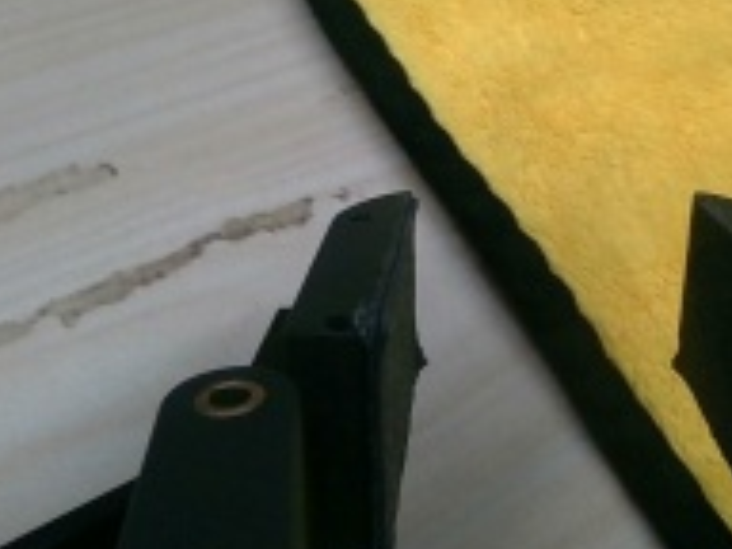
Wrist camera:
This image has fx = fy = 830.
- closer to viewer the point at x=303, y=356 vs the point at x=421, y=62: The point at x=303, y=356.
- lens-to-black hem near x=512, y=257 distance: 15.3 cm.
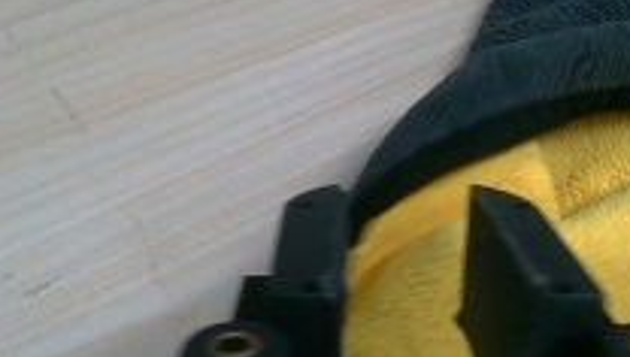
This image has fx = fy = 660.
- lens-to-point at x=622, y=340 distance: 6.8 cm.
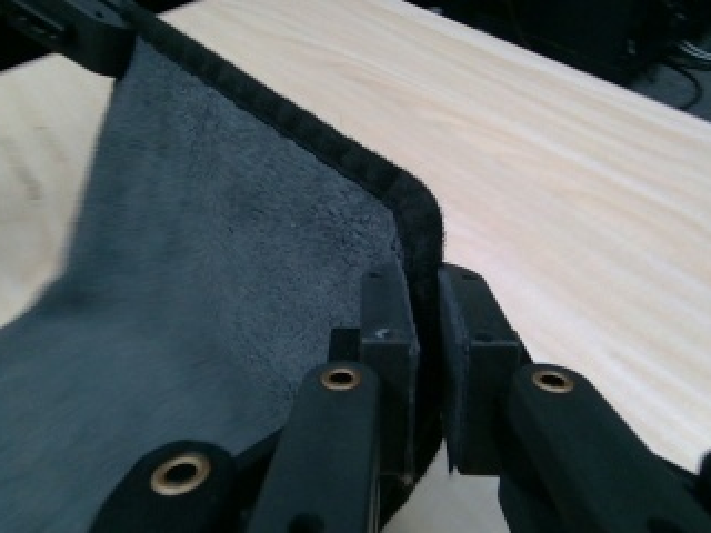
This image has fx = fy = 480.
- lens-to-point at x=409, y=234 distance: 10.9 cm.
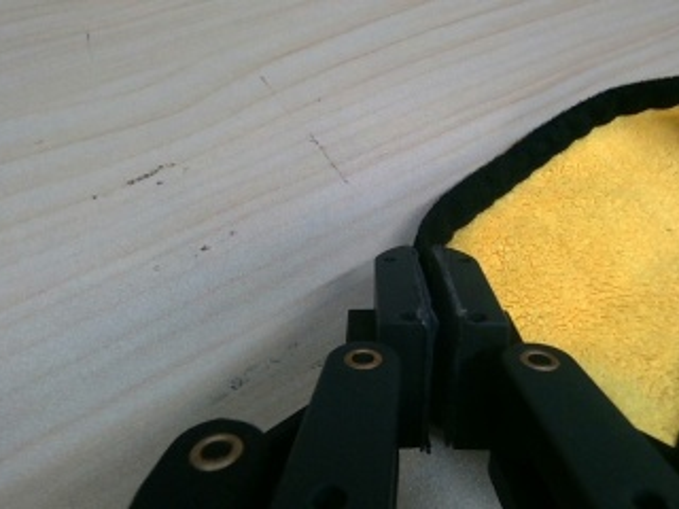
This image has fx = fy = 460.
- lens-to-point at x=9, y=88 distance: 13.1 cm.
